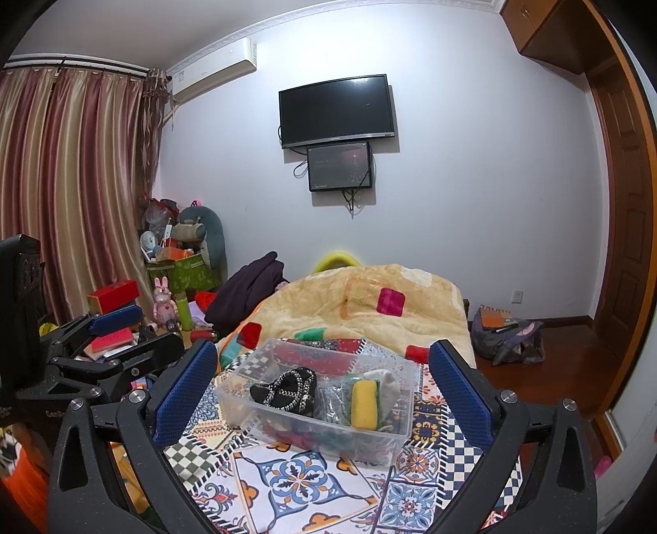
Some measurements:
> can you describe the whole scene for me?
it's a room with pale walls, striped curtains on the left and a brown wooden door on the right. a clear plastic bin with a few items in it sits on a colorful tile-patterned cloth, with a yellowish blanket behind it. black gripper jaws with blue pads reach in from both sides.
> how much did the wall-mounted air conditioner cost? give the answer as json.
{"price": null, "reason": "can't tell the price from a photo"}
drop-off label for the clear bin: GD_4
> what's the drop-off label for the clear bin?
it's GD_4.
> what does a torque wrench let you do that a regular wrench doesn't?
it lets you tighten a bolt to a specific torque.
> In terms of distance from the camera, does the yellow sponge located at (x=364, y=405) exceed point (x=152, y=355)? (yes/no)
yes
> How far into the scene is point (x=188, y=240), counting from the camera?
174.2 centimetres
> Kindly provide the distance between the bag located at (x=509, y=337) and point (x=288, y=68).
222.0 centimetres
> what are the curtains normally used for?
they're used to cover a window and block light or give privacy.
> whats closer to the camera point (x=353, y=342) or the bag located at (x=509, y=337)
point (x=353, y=342)
